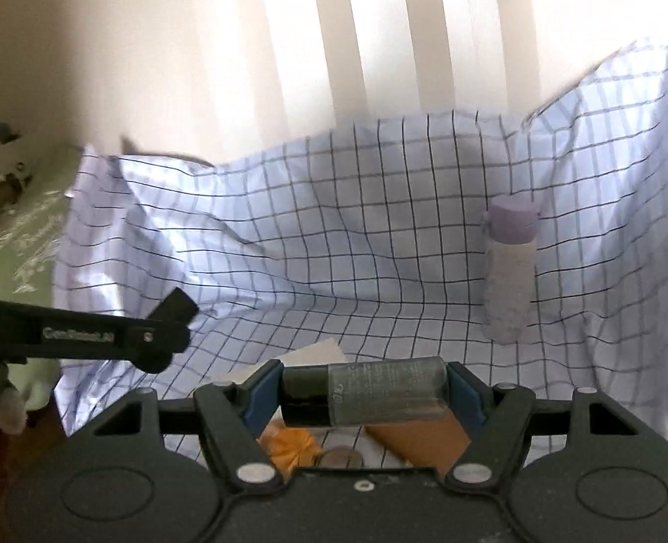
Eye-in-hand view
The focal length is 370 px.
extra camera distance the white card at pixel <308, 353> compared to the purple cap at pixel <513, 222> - 61 mm
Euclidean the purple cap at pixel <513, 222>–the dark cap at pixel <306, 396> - 320 mm
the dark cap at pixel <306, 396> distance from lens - 123 mm
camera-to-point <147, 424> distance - 68 mm
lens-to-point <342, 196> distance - 503 mm
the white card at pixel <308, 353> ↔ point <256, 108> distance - 384 mm
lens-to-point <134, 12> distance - 487 mm
